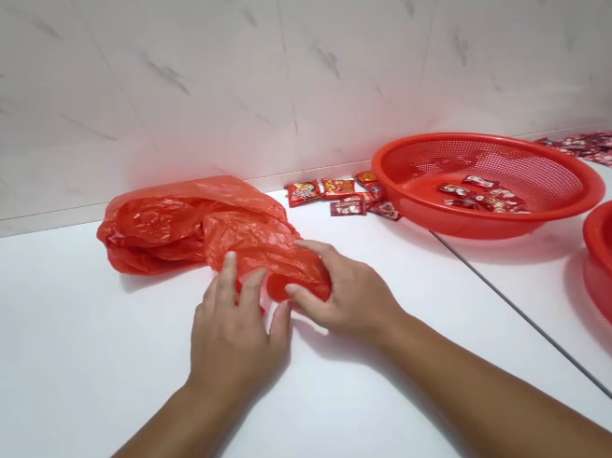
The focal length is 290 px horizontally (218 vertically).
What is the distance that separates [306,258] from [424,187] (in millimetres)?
368

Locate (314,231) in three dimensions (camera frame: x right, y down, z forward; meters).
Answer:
(0.015, 0.005, 0.548)

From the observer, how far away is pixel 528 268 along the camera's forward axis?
44.4cm

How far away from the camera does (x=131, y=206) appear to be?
0.426 metres

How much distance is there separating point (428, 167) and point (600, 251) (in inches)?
16.48

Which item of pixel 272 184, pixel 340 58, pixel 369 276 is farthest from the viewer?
pixel 272 184

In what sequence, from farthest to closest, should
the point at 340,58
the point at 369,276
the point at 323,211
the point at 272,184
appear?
the point at 272,184
the point at 323,211
the point at 340,58
the point at 369,276

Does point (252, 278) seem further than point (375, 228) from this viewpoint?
No

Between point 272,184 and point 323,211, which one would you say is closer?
point 323,211

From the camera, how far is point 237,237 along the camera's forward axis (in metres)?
0.403

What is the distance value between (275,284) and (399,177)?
1.177ft

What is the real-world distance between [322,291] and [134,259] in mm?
279

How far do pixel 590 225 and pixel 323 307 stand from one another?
1.135ft

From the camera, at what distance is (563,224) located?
1.680ft

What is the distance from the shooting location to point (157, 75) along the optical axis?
406 millimetres

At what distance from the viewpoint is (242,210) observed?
469 mm

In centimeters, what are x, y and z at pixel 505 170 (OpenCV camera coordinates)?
(45.7, -17.8, 63.8)

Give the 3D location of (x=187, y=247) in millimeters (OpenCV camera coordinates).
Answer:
(-191, 37, 496)

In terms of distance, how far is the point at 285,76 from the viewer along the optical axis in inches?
17.28

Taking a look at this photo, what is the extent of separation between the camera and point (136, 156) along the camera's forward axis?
0.531 m

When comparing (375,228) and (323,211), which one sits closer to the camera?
(375,228)

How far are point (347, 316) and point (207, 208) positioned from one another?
0.359m

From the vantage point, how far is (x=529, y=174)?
61.3 centimetres
